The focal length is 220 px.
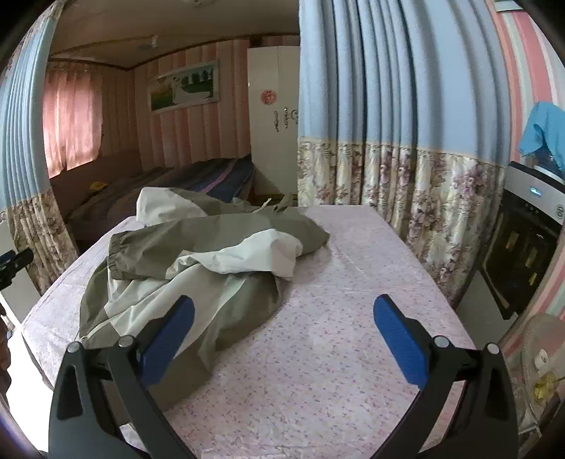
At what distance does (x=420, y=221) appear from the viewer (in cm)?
72.0

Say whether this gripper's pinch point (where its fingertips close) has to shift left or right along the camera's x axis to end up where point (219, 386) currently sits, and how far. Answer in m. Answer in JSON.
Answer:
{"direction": "left", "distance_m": 0.086}

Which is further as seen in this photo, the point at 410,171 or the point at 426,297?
the point at 410,171

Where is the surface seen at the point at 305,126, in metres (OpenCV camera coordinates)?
(0.081, -0.384, 0.721)

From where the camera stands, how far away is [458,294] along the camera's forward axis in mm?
847

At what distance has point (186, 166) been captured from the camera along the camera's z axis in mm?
3050

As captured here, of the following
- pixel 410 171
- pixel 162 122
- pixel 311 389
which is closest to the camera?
pixel 311 389

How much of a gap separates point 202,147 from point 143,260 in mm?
3359

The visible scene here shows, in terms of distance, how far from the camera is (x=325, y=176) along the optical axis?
73.7cm

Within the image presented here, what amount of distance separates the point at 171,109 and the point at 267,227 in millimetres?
3652

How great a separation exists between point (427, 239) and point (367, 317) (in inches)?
27.98

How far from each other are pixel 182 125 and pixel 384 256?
3648 millimetres

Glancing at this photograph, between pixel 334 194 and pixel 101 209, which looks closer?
pixel 334 194

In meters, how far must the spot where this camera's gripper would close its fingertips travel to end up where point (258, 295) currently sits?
0.240

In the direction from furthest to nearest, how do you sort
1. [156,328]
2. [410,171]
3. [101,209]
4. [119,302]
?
1. [101,209]
2. [410,171]
3. [119,302]
4. [156,328]

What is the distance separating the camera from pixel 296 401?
20.6 centimetres

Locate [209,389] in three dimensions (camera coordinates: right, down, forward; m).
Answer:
(-0.097, 0.209, 0.220)

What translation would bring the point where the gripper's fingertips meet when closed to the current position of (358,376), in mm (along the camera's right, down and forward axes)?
(98, 153, 98)

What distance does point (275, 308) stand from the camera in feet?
1.161

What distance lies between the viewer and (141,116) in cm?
283.2

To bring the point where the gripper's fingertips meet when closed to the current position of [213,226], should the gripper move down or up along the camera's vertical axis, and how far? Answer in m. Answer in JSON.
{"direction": "up", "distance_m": 0.050}

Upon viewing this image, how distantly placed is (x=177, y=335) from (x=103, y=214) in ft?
7.460

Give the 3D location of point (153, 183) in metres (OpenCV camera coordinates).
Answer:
(-1.524, -0.572, 2.188)

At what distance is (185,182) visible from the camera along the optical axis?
2072mm

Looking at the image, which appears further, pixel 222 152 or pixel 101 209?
pixel 222 152

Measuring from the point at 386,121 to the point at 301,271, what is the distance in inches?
23.52

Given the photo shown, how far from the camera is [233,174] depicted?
7.255 ft
